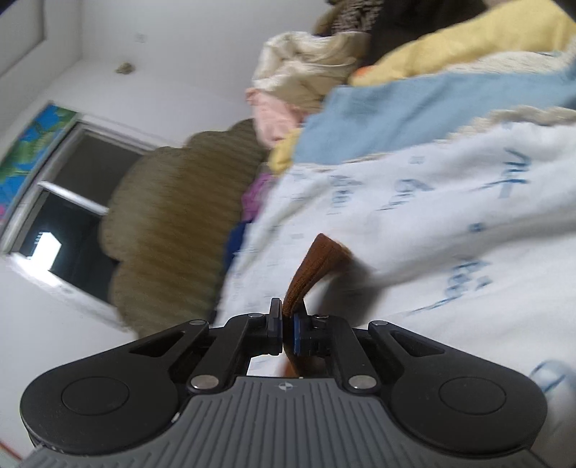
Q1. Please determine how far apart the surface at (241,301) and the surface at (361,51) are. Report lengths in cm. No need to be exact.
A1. Roughly 45 cm in a straight line.

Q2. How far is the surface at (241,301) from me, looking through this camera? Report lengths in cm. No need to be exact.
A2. Looks like 35 cm.

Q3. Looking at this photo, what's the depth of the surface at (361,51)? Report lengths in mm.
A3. Roughly 364 mm from the viewpoint.

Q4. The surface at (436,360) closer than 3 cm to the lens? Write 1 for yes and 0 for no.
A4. 0

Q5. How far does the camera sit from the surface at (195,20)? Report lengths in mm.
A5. Roughly 1287 mm.

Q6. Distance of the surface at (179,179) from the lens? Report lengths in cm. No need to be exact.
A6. Depth: 145 cm.

